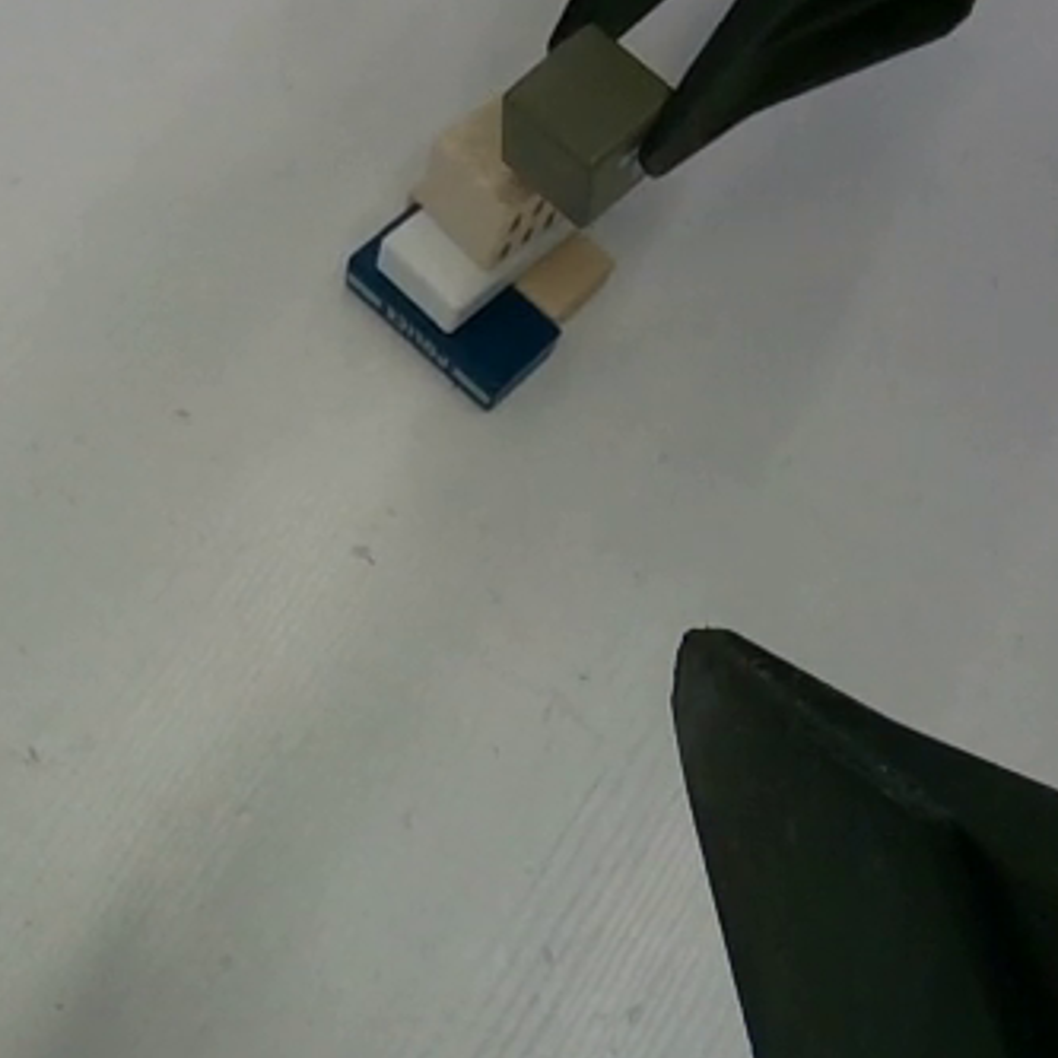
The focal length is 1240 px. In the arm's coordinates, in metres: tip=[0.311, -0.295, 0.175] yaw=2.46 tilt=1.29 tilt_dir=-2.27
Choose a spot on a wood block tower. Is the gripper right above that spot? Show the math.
Wood block tower: at (481, 268)
Where the gripper would land: (267, 921)
Error right in the picture ~ 0.054 m
Error up in the picture ~ 0.173 m
Picture right, in the arm's axes = (cos(yaw), sin(yaw)) = (cos(2.46), sin(2.46)) = (-0.777, 0.630)
Picture up, in the arm's axes = (-sin(yaw), cos(yaw)) = (-0.630, -0.777)
Move = error right * picture right + error up * picture up = 0.054 * (-0.777, 0.630) + 0.173 * (-0.630, -0.777) = (-0.151, -0.100) m
Target = tip + move = (0.311, -0.295) + (-0.151, -0.100) = (0.160, -0.395) m
Length of the move = sqrt((-0.151)**2 + (-0.100)**2) = 0.181 m
Lined up (within 0.02 m)? 0.181 >= 0.02, so no
